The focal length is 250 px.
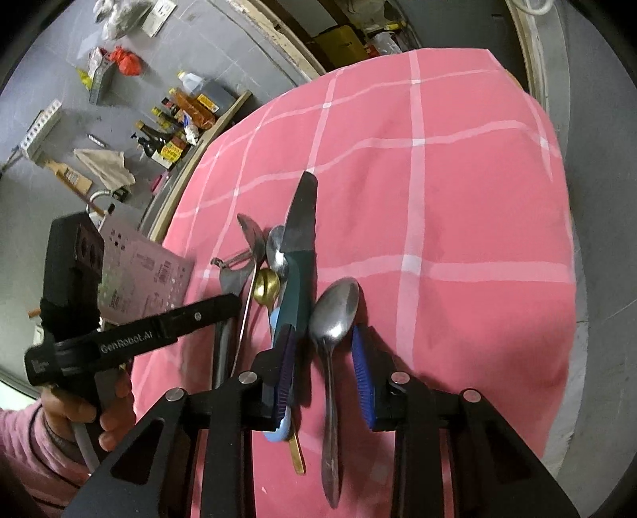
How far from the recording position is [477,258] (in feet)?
0.313

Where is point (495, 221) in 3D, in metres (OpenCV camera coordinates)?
(0.085, -0.023, 0.096)

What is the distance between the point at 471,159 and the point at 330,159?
11.2 centimetres

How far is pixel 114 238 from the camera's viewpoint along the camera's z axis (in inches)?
7.49

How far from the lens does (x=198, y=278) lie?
0.240 m

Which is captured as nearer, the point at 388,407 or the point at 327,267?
the point at 388,407

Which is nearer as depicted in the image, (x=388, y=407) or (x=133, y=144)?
(x=388, y=407)

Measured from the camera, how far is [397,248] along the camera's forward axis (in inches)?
4.74

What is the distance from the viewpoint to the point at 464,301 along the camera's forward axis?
0.092m

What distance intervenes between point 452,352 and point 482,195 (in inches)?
3.19

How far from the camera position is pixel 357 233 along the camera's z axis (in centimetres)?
14.1

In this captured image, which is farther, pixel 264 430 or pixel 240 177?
pixel 240 177

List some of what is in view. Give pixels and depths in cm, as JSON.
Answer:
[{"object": "wooden shelf", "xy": [210, 134], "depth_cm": 63.6}]

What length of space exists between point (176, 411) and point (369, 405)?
62mm

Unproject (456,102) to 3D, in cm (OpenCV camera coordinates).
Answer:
(10.4, -12.7, 13.4)

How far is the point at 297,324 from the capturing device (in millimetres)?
128

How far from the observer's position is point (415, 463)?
0.141ft

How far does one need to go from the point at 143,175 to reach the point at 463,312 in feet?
3.979
